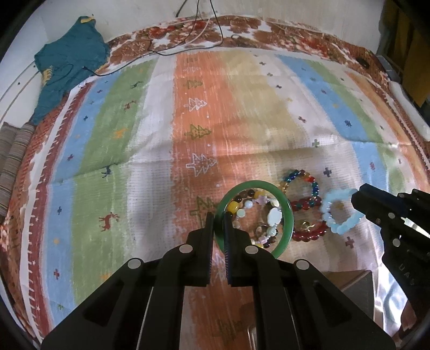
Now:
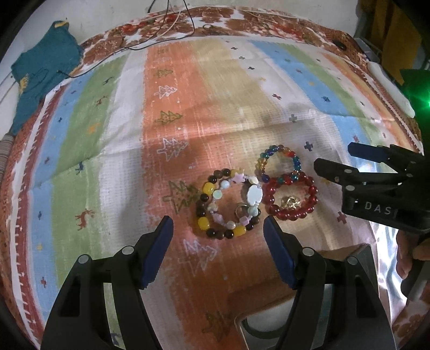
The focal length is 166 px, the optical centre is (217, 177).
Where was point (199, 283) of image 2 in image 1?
[215, 292]
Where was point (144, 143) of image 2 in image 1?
[174, 156]
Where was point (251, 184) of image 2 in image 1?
[272, 206]
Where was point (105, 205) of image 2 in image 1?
[131, 212]
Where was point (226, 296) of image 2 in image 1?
[238, 305]
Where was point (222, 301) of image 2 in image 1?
[233, 309]
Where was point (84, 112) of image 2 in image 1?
[111, 114]
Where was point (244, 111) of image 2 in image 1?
[271, 133]
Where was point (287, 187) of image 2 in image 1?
[304, 211]
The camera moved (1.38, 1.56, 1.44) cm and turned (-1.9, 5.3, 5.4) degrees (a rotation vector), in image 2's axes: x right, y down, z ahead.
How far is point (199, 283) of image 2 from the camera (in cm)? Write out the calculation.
Match in image 1: (215, 292)
Lens distortion: too large to triangulate
Depth ≈ 13.9 cm
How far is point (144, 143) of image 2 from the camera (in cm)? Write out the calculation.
Match in image 1: (174, 156)
Lens distortion: too large to triangulate
Depth ≈ 20.5 cm
